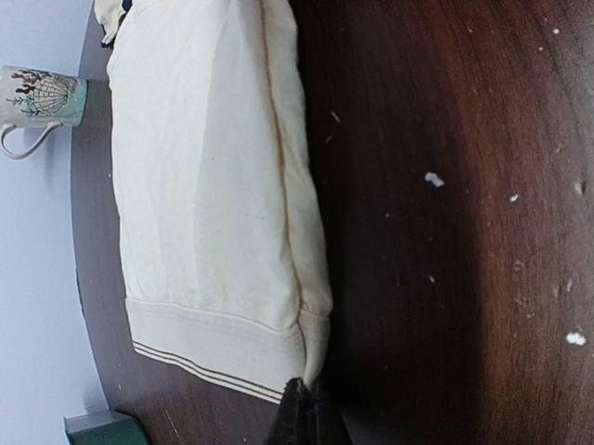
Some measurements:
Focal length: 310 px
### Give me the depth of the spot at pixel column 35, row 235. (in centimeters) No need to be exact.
The camera is 38 cm from the spot at pixel column 35, row 235.

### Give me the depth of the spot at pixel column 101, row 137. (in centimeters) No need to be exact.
The camera is 26 cm from the spot at pixel column 101, row 137.

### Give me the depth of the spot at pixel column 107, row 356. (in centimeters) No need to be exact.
The camera is 32 cm from the spot at pixel column 107, row 356.

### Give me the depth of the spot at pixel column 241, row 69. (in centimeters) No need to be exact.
The camera is 9 cm from the spot at pixel column 241, row 69.

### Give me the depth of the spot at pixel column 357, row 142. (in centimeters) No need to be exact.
The camera is 8 cm from the spot at pixel column 357, row 142.

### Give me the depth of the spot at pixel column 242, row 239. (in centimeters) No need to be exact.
The camera is 10 cm from the spot at pixel column 242, row 239.

